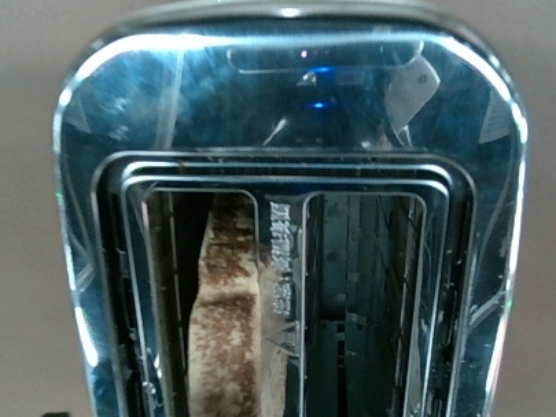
Of point x=335, y=146 and point x=372, y=372, the one farther from the camera is point x=372, y=372.
For point x=534, y=209 versus the slice seen at x=229, y=355, closer to the camera is the slice seen at x=229, y=355.
Of point x=540, y=74 and point x=172, y=236, the camera is closer to point x=172, y=236.
Relative to the camera, point x=15, y=99 sits at a depth of 35.1cm.
